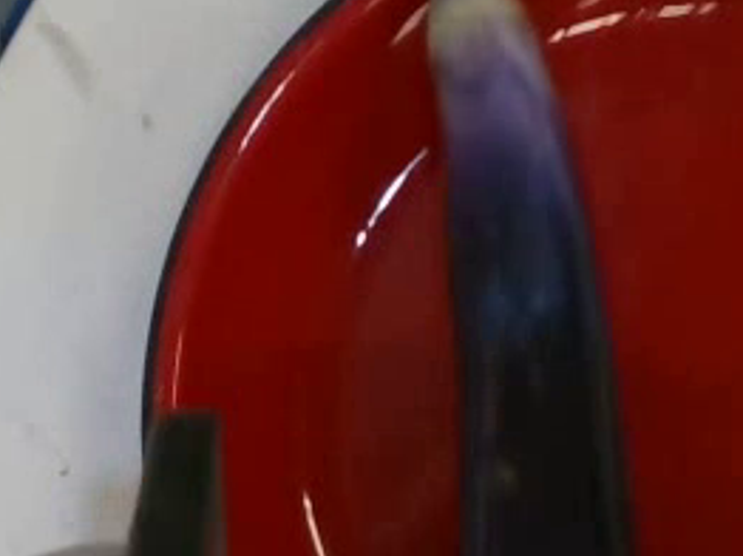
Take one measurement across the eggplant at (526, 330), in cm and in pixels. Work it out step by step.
Actual span ≈ 3.0 cm
Opposite edges: (459, 334), (606, 326)
Span in pixels = √((606 - 459)² + (334 - 326)²) = 147 px
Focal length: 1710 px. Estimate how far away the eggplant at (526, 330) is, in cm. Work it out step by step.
Depth = focal length × actual span / span in pixels = 1710 × 3.0 / 147 = 34.9 cm
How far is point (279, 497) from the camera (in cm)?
38.5
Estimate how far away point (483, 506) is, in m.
0.354
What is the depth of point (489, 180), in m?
0.359
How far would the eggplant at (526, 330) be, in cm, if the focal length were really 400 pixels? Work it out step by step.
Depth = focal length × actual span / span in pixels = 400 × 3.0 / 147 = 8.2 cm
